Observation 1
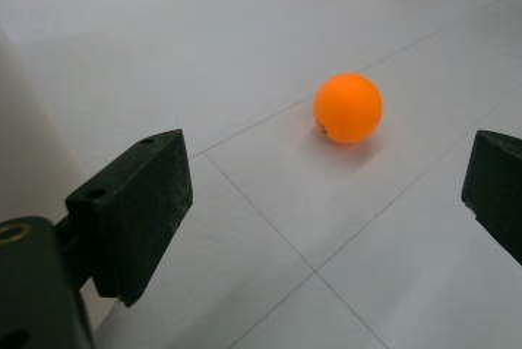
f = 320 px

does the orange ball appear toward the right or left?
right

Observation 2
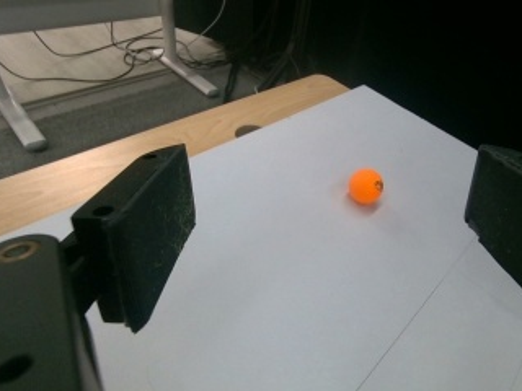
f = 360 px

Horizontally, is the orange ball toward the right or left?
right

